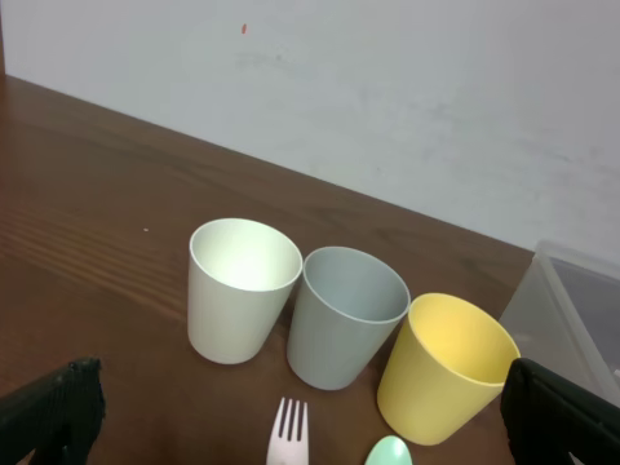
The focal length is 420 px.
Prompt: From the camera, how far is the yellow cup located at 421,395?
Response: ~10.2in

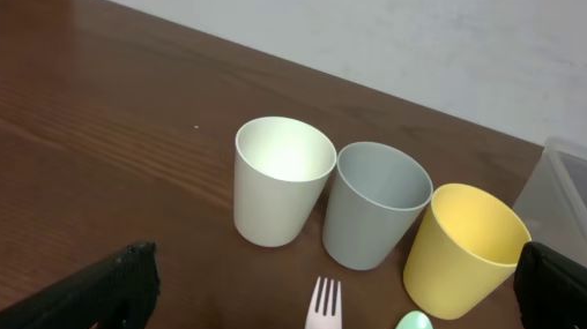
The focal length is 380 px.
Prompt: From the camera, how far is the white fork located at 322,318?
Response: ~10.2in

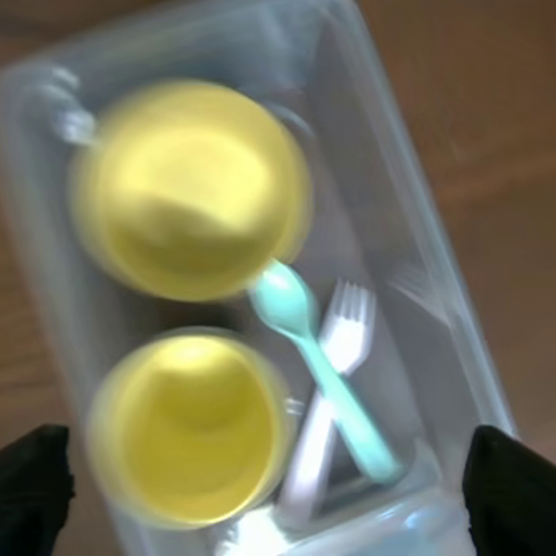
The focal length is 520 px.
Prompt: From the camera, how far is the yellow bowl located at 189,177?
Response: ~12.3in

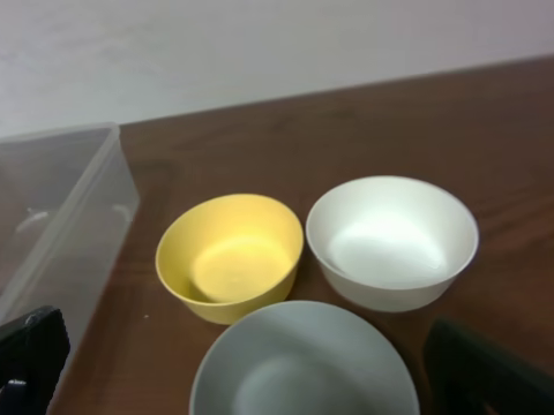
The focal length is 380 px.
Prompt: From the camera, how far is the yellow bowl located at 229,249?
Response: ~13.9in

